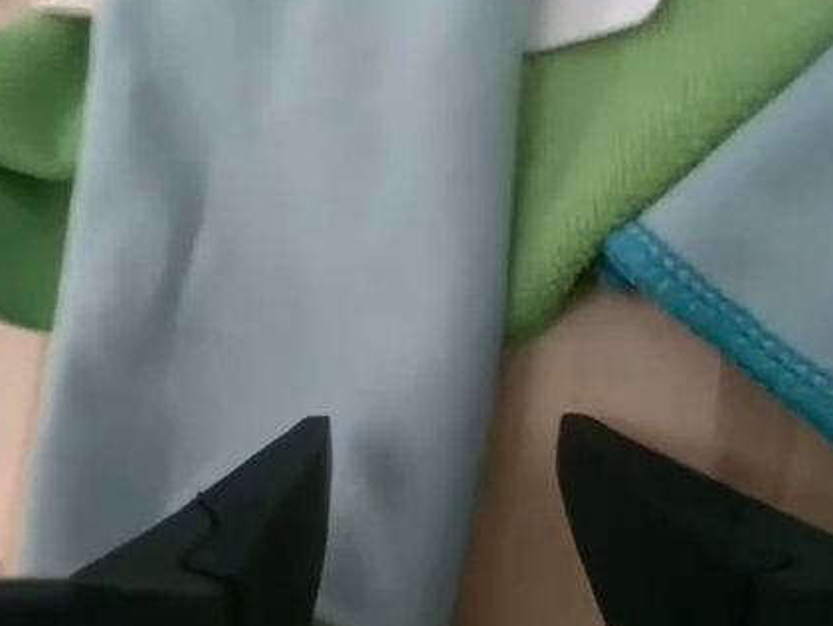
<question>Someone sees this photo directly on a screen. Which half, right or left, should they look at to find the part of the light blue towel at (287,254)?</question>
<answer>Left.</answer>
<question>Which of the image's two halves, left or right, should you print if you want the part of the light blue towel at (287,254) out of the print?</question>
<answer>Right.</answer>
